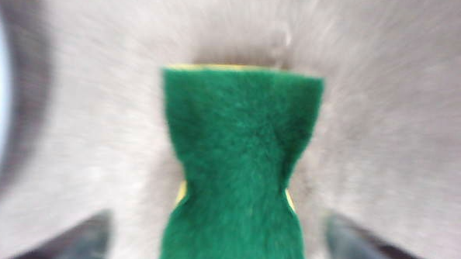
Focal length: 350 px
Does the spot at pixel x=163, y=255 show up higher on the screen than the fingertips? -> No.
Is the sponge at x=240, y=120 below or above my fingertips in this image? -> Above.
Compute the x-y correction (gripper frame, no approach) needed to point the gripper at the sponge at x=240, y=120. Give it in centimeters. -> 0.9 cm right / 3.1 cm up.
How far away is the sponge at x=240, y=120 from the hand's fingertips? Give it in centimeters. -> 4.1 cm.
